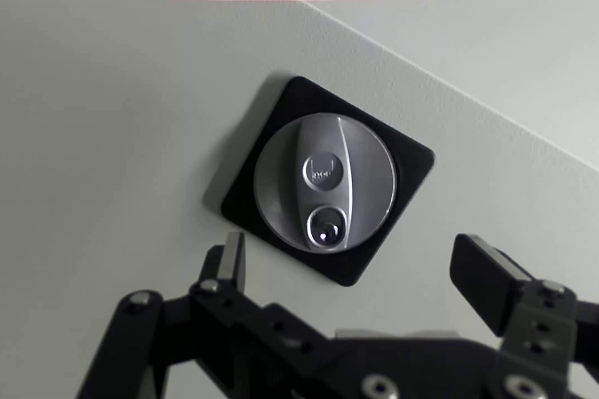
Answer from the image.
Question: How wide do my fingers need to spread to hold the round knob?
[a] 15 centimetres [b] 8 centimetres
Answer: b

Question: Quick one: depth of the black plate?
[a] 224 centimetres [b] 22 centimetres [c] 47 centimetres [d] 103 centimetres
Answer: b

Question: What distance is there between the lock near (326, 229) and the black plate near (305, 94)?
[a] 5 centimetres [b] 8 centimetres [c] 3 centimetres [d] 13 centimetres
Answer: b

